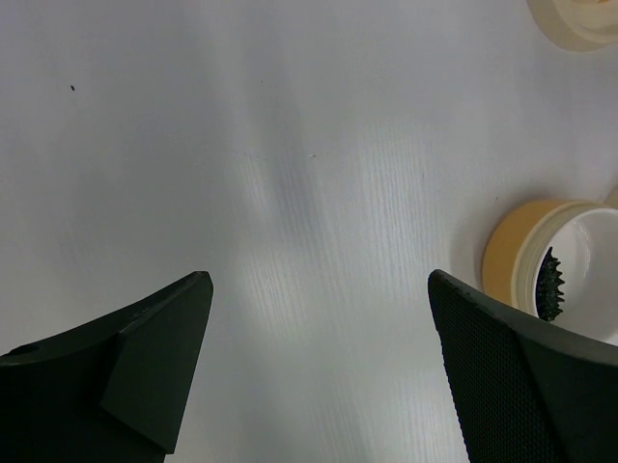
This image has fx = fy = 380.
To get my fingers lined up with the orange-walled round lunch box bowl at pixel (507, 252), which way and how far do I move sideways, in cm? Right 14.4 cm.
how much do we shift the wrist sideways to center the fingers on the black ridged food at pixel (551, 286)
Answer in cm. Right 18.3 cm.
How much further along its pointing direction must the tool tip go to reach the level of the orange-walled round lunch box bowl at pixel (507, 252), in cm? 9.0 cm.
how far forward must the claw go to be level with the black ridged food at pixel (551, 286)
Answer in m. 0.074 m.
